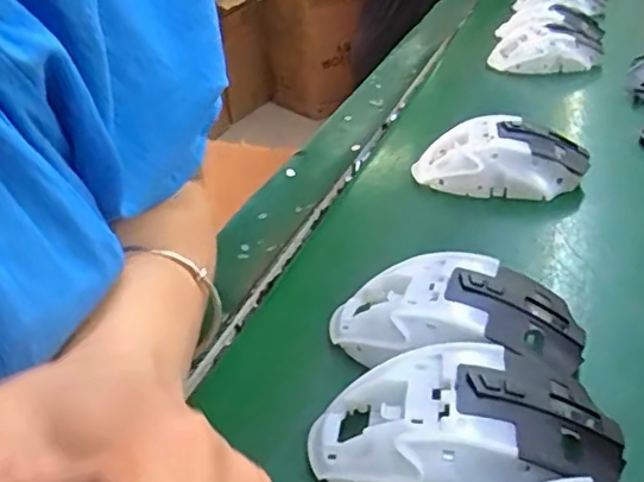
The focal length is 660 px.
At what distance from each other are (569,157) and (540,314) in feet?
0.579

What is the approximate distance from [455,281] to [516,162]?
0.164 meters

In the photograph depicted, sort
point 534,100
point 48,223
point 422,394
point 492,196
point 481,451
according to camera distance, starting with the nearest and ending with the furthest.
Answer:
point 48,223, point 481,451, point 422,394, point 492,196, point 534,100

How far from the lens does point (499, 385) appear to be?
243 millimetres

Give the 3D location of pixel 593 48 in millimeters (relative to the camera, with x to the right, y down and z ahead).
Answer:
(264, -187, 638)

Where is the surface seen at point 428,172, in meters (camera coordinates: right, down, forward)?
(0.074, -0.047, 0.455)

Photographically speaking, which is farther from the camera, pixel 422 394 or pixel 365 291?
pixel 365 291

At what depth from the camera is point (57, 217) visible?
0.658 feet

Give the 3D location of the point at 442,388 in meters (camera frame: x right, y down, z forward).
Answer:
(0.046, 0.056, 0.247)

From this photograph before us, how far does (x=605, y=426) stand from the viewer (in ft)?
0.793

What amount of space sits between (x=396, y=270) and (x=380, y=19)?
3.448 feet

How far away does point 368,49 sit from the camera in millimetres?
1279

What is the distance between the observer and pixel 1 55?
18.2 centimetres

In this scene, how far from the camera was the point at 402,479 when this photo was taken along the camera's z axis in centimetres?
22.9

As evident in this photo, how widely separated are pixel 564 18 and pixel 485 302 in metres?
0.524

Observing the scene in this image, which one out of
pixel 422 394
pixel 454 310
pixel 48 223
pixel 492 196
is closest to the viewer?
pixel 48 223

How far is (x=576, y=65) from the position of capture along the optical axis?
2.061ft

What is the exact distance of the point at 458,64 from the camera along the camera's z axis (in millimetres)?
1018

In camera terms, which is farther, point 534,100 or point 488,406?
point 534,100

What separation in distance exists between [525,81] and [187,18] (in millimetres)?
487

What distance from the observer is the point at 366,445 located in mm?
244

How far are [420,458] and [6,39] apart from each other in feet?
0.595

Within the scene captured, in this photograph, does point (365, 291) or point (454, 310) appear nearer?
point (454, 310)
